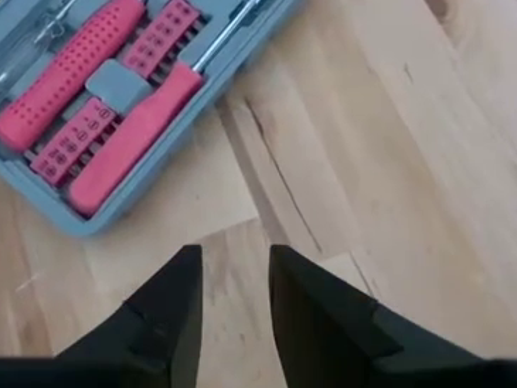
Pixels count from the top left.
How far are you from the case at column 91, row 68? Measure from the fingertips.
Around 16.6cm to the case at column 91, row 68.

